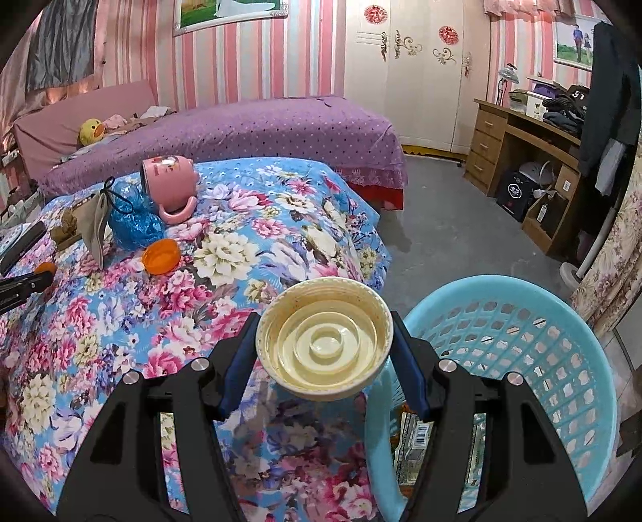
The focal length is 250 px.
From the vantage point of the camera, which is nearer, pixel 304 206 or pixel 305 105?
pixel 304 206

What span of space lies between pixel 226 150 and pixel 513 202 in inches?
71.72

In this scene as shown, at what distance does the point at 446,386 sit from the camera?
6.3cm

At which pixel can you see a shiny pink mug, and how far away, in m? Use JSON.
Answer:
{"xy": [169, 181], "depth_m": 0.246}

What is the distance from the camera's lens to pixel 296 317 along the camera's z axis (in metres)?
0.11

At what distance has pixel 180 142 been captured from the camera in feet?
2.67

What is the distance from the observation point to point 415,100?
190.8 centimetres

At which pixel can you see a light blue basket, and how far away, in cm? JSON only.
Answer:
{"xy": [522, 317], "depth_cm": 18.6}

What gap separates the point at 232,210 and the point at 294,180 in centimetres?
9.3

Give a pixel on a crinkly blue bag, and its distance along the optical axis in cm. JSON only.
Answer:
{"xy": [133, 219], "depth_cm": 20.8}

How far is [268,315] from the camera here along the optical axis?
10.7 cm

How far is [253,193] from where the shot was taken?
0.963 feet

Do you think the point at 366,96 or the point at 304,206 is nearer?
the point at 304,206

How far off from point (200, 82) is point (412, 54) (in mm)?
2293

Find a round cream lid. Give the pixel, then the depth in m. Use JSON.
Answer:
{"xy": [324, 345], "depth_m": 0.102}

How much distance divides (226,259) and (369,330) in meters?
0.14

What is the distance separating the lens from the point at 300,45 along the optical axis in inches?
77.49

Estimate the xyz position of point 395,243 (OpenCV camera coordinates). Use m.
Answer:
(0.335, -0.052, 1.076)

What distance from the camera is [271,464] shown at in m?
0.09

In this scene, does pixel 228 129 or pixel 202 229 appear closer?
pixel 202 229

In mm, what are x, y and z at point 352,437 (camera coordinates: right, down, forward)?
(17, 95, 104)
